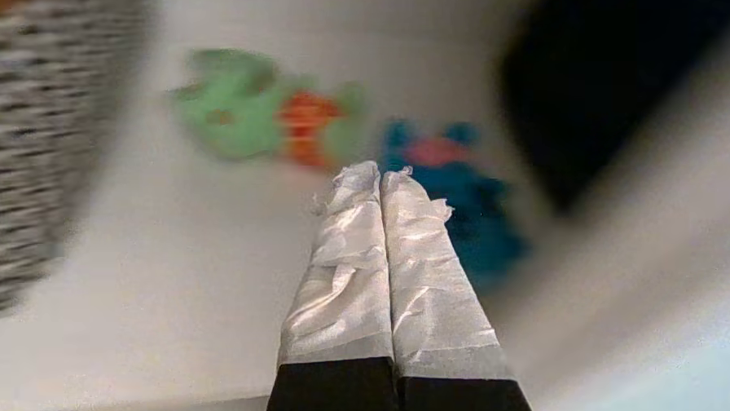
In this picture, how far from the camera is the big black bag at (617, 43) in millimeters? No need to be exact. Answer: 617
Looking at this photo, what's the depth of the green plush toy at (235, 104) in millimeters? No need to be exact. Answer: 476
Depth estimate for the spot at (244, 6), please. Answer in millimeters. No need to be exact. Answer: 633
